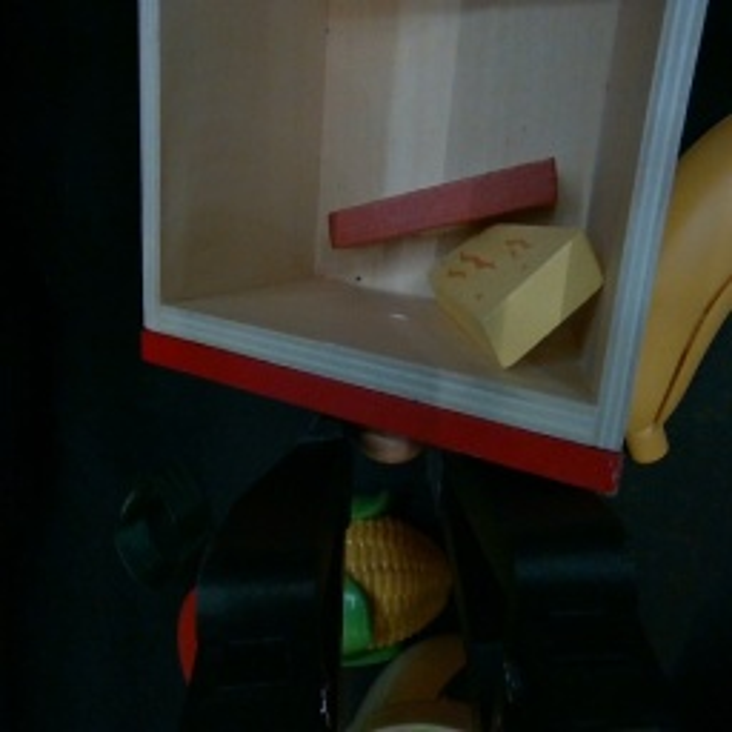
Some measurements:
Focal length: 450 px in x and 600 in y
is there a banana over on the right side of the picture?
yes, there's a yellow banana partly in view at the right edge.
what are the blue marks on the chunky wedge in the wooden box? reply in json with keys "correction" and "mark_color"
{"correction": "the marks on the wedge aren't blue, they're reddish-orange", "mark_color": "reddish-orange"}
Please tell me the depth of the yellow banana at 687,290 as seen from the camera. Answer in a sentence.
From the lens, the yellow banana at 687,290 is about 12.9 cm away.
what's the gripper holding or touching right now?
looks like the small round knob on the red front
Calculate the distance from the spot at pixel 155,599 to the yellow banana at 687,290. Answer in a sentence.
As the crow flies, the spot at pixel 155,599 to the yellow banana at 687,290 is 27.5 cm.
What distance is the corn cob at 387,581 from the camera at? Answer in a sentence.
The distance between the lens and the corn cob at 387,581 is 17.6 cm.
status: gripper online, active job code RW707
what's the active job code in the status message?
the active job code is RW707.
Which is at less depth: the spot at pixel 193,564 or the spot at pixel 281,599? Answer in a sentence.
Comparing how far the spot at pixel 193,564 and the spot at pixel 281,599 are from the camera, the nearer is the spot at pixel 281,599.
